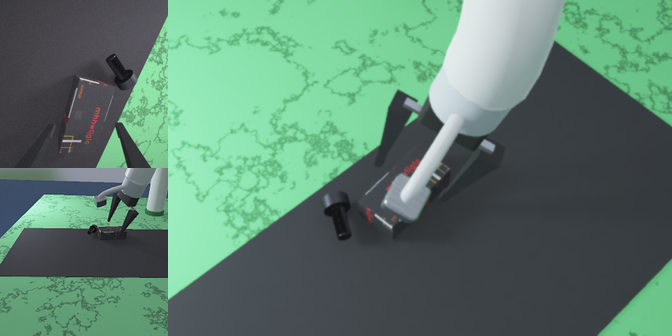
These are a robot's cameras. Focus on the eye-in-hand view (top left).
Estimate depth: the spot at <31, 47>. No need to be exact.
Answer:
About 12 cm.
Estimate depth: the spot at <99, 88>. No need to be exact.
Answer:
About 12 cm.
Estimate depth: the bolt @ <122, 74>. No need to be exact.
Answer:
About 14 cm.
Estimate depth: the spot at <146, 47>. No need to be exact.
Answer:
About 16 cm.
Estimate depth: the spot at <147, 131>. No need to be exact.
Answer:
About 22 cm.
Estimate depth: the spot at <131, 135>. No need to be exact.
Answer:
About 21 cm.
